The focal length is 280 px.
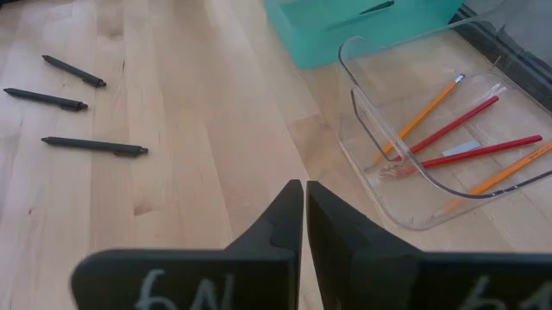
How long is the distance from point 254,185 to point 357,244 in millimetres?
233

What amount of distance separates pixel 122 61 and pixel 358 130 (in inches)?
13.94

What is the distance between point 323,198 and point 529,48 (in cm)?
40.6

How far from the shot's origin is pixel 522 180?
0.904 feet

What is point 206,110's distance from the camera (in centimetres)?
35.1

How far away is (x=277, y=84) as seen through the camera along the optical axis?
36.5 centimetres

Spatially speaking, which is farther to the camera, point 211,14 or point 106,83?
point 211,14

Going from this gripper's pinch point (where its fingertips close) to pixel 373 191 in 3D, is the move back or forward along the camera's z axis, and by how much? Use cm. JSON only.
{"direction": "forward", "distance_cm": 17.0}

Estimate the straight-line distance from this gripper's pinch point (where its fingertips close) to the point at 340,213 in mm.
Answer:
31

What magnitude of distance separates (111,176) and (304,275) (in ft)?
0.764

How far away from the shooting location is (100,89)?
15.20 inches

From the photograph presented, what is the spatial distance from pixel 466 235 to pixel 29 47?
2.146ft

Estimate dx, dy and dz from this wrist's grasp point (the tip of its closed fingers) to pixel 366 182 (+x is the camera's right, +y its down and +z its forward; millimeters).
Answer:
(82, 9, 176)

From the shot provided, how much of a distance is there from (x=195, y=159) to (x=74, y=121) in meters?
0.181

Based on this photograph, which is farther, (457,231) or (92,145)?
(92,145)

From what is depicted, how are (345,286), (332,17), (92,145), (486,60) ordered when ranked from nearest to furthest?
1. (345,286)
2. (92,145)
3. (486,60)
4. (332,17)

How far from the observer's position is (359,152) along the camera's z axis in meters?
0.304

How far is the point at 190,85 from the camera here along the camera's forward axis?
1.235 ft

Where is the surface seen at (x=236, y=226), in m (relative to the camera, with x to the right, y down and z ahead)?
(-0.038, 0.068, 0.271)

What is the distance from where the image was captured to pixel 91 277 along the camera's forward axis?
0.114 ft

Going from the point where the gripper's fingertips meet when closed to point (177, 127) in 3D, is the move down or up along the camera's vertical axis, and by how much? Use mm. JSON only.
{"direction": "up", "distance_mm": 52}

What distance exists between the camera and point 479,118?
0.316m

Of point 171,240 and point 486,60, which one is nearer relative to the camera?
point 171,240

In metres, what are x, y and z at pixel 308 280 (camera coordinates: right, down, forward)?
(0.028, 0.108, 0.241)

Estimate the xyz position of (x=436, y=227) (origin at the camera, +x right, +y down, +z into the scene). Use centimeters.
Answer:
(14.9, 6.7, 25.7)

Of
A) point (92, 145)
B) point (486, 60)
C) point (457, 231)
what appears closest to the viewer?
point (457, 231)

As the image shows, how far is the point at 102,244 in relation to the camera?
270 millimetres
